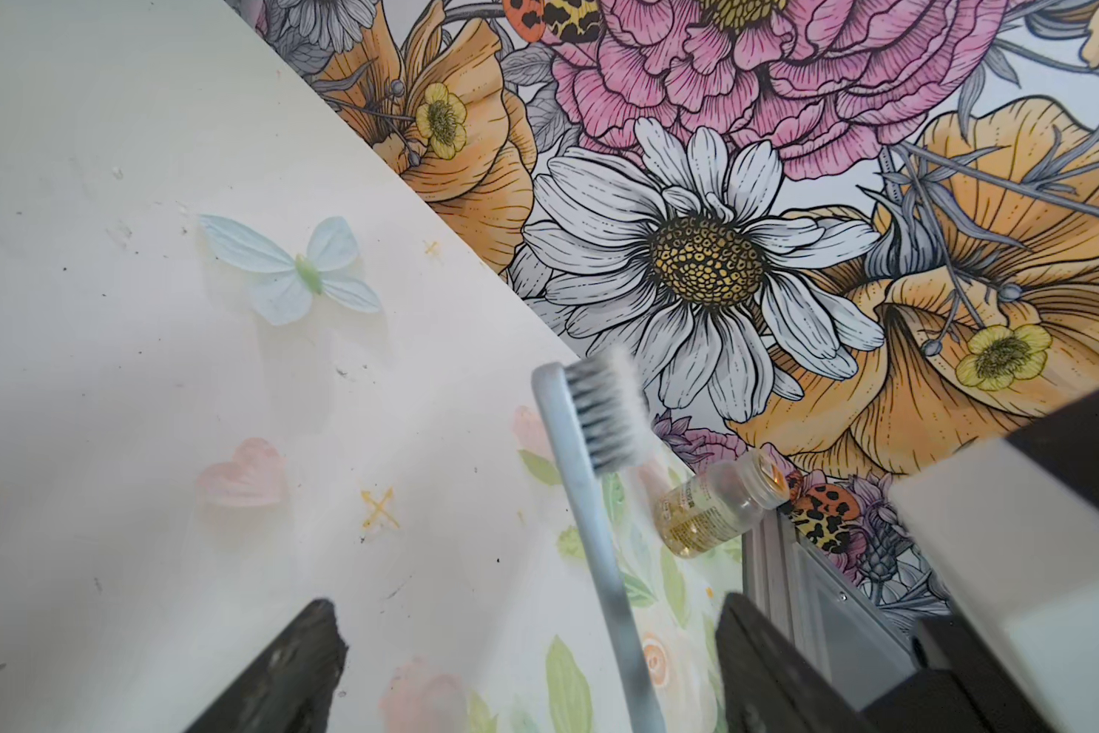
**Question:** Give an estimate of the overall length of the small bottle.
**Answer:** I'd put the small bottle at 10.6 centimetres.

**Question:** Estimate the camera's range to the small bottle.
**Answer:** Around 37.2 centimetres.

